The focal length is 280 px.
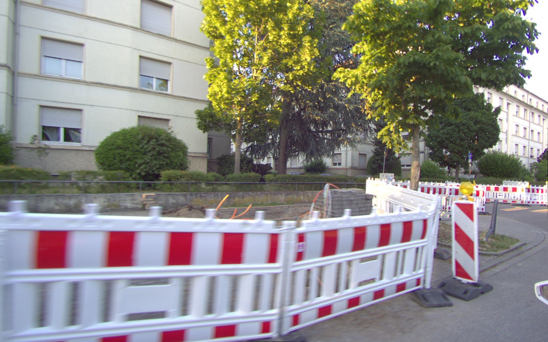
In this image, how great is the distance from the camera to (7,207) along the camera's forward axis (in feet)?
22.7

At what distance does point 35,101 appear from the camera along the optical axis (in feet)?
41.1

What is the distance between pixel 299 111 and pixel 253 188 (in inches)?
292

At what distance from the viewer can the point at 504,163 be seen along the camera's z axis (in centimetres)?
3137

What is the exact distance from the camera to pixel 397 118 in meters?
8.97

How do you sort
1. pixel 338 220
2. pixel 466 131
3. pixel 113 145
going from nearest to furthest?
1. pixel 338 220
2. pixel 113 145
3. pixel 466 131

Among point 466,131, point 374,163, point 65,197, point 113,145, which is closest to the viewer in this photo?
point 65,197

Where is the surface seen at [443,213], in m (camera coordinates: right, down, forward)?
(5.66, 1.33, 9.51)

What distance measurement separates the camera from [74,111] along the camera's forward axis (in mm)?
13334

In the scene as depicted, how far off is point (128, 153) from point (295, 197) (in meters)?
6.35

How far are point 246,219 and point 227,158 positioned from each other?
29.7 feet

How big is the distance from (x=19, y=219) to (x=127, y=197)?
2.44 m

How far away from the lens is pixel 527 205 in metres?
14.7

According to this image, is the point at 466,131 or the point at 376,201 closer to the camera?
the point at 376,201

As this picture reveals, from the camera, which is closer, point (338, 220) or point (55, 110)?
point (338, 220)

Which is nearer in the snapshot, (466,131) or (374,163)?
(466,131)

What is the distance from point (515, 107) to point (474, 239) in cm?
5427

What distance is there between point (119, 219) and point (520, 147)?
199 ft

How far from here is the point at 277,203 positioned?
10.4m

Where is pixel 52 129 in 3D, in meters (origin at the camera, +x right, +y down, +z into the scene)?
(-10.60, -1.97, 13.32)

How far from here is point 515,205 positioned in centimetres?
1451

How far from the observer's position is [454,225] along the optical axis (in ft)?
13.2

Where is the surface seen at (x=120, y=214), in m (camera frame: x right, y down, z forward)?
(-3.87, 0.99, 7.00)
